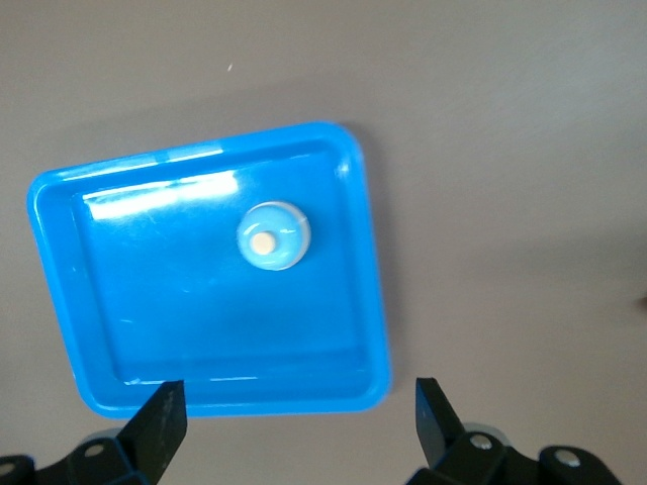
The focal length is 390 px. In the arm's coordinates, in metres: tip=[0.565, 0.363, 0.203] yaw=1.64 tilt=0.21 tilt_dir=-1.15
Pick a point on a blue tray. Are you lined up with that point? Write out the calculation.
Blue tray: pixel (83, 333)
Spot straight below the gripper: (353, 271)
Error right in the picture: about -0.285 m
Error up in the picture: about -0.076 m
Picture right, in the arm's axes = (cos(yaw), sin(yaw)) = (cos(1.64), sin(1.64)) = (-0.069, 0.998)
Picture up, in the arm's axes = (-sin(yaw), cos(yaw)) = (-0.998, -0.069)
Move = error right * picture right + error up * picture up = -0.285 * (-0.069, 0.998) + (-0.076) * (-0.998, -0.069) = (0.096, -0.279) m
Goal = tip + move = (0.565, 0.363) + (0.096, -0.279) = (0.661, 0.084) m
Distance to move = sqrt(0.096^2 + (-0.279)^2) = 0.295 m
Lined up (within 0.02 m)? 0.295 >= 0.02, so no
